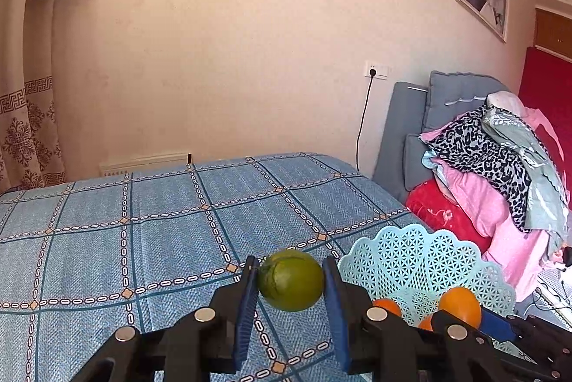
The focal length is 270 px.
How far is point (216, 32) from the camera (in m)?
0.89
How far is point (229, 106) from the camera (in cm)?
108.6
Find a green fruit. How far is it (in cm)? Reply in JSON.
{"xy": [291, 280], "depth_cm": 10.7}
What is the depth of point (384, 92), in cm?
140.3
